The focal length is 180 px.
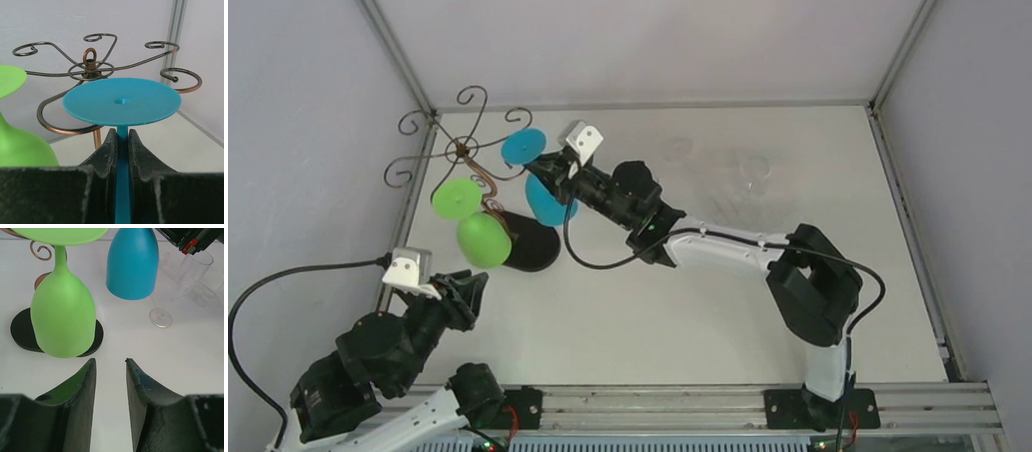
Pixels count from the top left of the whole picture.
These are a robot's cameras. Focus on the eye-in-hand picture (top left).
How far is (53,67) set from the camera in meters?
0.522

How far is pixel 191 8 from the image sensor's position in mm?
553

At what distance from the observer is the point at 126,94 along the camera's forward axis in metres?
0.127

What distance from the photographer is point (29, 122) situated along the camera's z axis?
0.579 metres

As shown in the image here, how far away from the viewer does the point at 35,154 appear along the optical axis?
0.211 meters

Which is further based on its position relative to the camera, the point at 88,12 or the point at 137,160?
the point at 88,12

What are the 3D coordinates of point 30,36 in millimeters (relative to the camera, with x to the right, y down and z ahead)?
(-198, -183, 456)

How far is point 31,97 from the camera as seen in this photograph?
539mm

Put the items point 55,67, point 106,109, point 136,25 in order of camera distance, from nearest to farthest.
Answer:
point 106,109, point 55,67, point 136,25

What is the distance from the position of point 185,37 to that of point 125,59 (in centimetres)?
21.8

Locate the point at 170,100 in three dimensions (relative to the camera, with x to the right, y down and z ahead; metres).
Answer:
(0.038, -0.008, 0.115)

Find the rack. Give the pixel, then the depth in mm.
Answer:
(89, 64), 219 mm

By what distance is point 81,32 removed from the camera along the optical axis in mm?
503

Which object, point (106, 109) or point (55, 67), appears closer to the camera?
point (106, 109)

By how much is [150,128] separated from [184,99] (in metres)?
0.194

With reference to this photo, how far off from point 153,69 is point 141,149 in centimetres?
64.2

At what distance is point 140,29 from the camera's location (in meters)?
0.577

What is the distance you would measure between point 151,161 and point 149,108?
3.6 centimetres

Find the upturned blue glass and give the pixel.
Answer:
[122,101]
